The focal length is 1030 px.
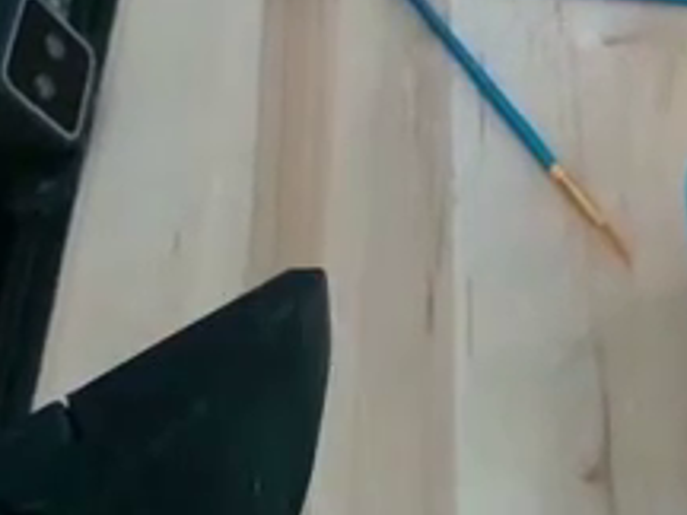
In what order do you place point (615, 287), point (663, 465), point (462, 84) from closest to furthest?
point (663, 465) < point (615, 287) < point (462, 84)

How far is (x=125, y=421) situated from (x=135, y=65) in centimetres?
36.1

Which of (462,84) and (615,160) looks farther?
(462,84)

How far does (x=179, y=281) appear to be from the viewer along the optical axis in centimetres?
37.0

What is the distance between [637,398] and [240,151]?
17.0 centimetres

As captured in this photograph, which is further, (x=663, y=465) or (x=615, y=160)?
(x=615, y=160)

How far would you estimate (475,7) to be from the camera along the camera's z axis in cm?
38.4

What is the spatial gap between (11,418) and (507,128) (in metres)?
0.187

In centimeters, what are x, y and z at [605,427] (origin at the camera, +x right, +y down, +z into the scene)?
(7.7, 5.0, 30.1)

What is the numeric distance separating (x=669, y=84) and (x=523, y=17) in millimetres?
63

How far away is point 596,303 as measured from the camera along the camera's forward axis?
0.318 m

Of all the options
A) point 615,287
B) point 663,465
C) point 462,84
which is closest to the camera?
point 663,465

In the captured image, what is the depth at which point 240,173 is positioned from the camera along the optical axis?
38.3cm

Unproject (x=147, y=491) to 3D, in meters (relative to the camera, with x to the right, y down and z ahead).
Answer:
(-0.012, 0.015, 0.073)

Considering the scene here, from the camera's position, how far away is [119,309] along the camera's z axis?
372mm

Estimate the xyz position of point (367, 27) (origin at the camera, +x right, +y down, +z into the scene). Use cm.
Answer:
(1.0, -8.8, 39.6)

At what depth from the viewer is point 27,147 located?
0.391m

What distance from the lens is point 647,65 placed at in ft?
1.150

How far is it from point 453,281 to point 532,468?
0.218 ft

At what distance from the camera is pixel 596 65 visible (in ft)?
1.172

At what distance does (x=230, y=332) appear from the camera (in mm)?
92

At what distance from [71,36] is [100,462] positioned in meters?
0.353

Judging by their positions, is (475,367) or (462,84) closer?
(475,367)
